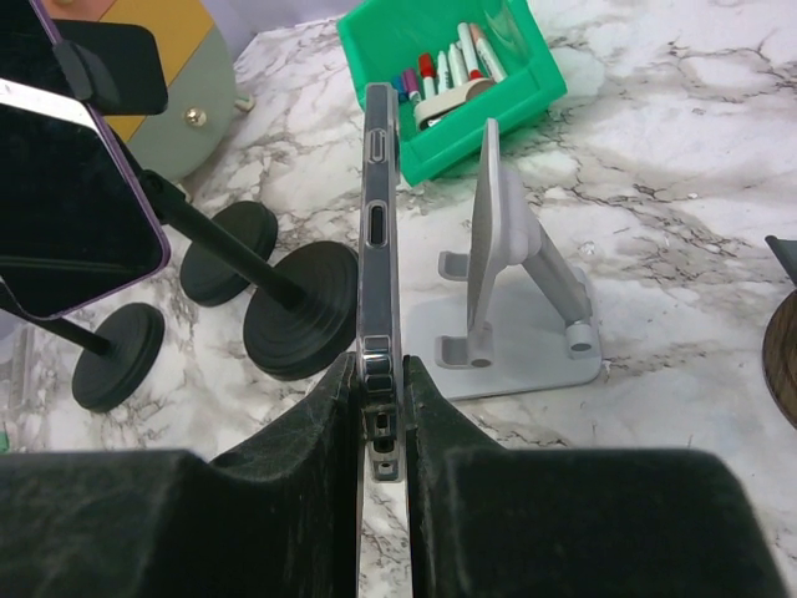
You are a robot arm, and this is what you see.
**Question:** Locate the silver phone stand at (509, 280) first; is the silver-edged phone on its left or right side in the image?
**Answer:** Left.

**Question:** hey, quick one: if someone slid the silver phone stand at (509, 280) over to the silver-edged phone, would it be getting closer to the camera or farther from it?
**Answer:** Closer.

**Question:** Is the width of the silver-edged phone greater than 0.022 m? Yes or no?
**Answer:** No.

